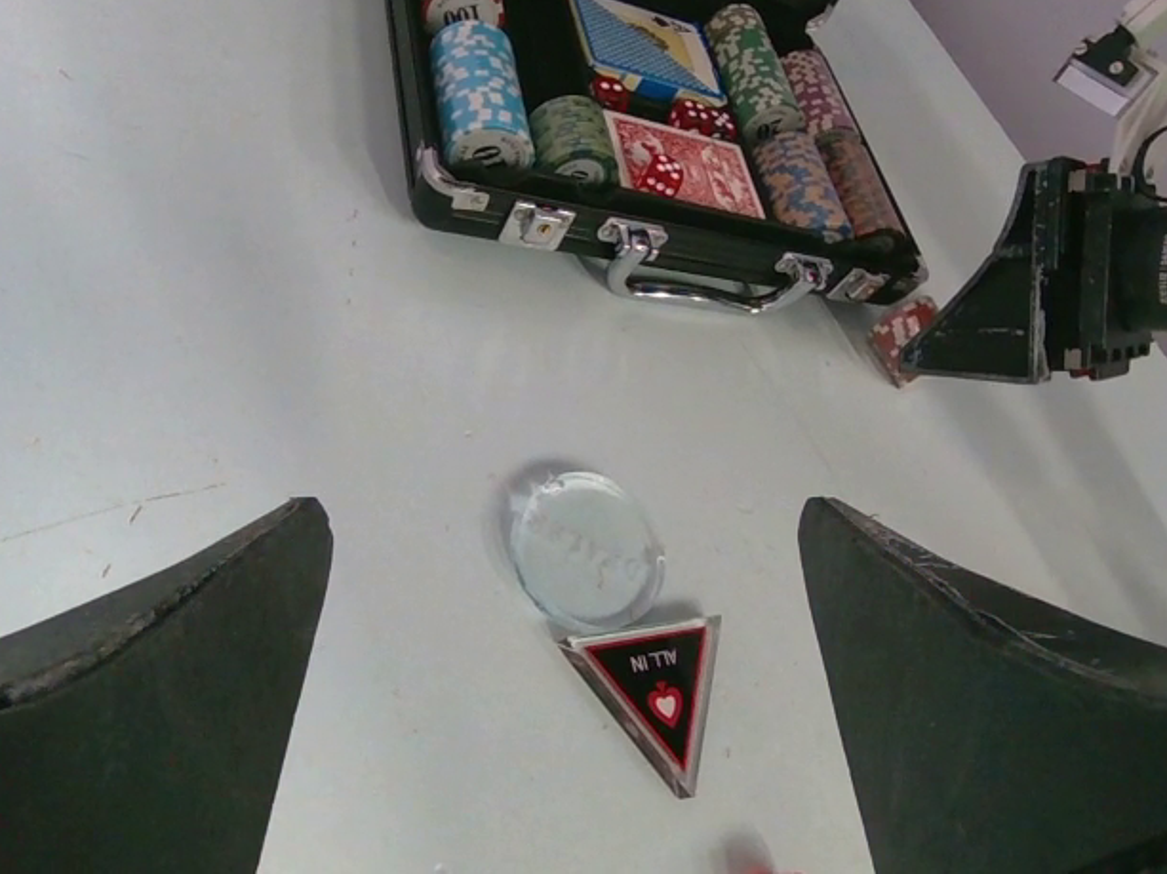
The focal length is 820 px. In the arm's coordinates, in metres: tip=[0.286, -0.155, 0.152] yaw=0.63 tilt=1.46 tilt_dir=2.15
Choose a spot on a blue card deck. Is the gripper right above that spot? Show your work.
Blue card deck: at (644, 40)
Spot straight below the gripper: (367, 695)
Error right in the picture ≈ 0.102 m
Error up in the picture ≈ 0.365 m
Picture right, in the arm's axes = (cos(yaw), sin(yaw)) = (cos(0.63), sin(0.63)) = (0.808, 0.589)
Picture up, in the arm's axes = (-sin(yaw), cos(yaw)) = (-0.589, 0.808)
Move = error right * picture right + error up * picture up = 0.102 * (0.808, 0.589) + 0.365 * (-0.589, 0.808) = (-0.133, 0.355) m
New position = tip + move = (0.286, -0.155) + (-0.133, 0.355) = (0.153, 0.200) m
Length of the move = sqrt((-0.133)^2 + 0.355^2) = 0.379 m
Lined up (within 0.02 m)? 0.379 >= 0.02, so no
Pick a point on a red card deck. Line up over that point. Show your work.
Red card deck: at (686, 160)
Spot straight below the gripper: (367, 695)
Error right in the picture ≈ 0.124 m
Error up in the picture ≈ 0.279 m
Picture right, in the arm's axes = (cos(yaw), sin(yaw)) = (cos(0.63), sin(0.63)) = (0.808, 0.589)
Picture up, in the arm's axes = (-sin(yaw), cos(yaw)) = (-0.589, 0.808)
Move = error right * picture right + error up * picture up = 0.124 * (0.808, 0.589) + 0.279 * (-0.589, 0.808) = (-0.064, 0.298) m
New position = tip + move = (0.286, -0.155) + (-0.064, 0.298) = (0.222, 0.143) m
Length of the move = sqrt((-0.064)^2 + 0.298^2) = 0.305 m
Already lined up (within 0.02 m)? 0.305 >= 0.02, so no
